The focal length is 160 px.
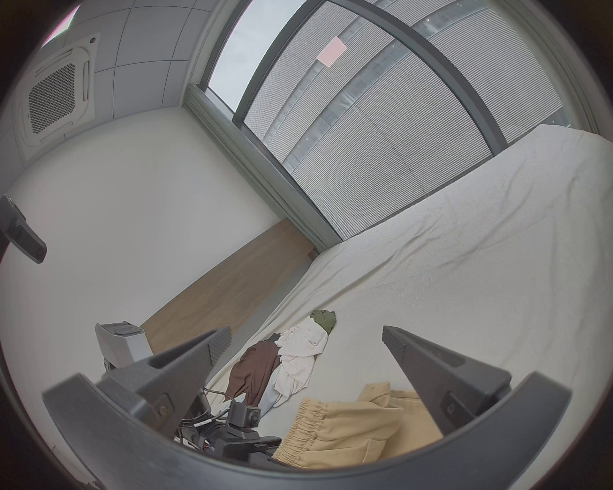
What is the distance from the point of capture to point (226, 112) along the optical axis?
4.371ft

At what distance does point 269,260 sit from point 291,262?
19.1 centimetres

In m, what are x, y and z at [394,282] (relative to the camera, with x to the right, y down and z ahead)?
(0.284, 0.116, 0.487)

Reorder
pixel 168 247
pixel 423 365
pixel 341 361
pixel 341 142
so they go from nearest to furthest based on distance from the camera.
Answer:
pixel 423 365 < pixel 341 361 < pixel 168 247 < pixel 341 142

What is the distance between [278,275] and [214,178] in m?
1.041

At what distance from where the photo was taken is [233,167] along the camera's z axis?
4.871ft

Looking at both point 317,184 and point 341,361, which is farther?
point 317,184

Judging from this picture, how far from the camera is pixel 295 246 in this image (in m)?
1.444

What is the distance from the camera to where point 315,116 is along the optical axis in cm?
106.0

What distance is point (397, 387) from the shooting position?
0.722 feet

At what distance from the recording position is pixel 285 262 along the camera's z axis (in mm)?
1319

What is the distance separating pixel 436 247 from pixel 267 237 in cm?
115.1

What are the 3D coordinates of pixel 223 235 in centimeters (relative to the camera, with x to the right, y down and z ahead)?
(-62.9, -7.8, 118.2)

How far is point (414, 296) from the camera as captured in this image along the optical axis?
37.9 centimetres

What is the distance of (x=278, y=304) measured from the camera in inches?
41.40

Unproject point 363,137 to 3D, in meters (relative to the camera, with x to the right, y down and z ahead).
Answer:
(0.402, -0.753, 0.989)

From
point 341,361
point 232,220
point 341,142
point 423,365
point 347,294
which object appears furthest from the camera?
point 232,220

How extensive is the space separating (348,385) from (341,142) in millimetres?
1340

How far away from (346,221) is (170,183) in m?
1.504

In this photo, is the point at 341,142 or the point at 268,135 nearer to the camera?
the point at 341,142

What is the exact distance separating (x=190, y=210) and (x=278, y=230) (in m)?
0.738

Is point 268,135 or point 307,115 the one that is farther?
point 268,135

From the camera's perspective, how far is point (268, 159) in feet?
4.346
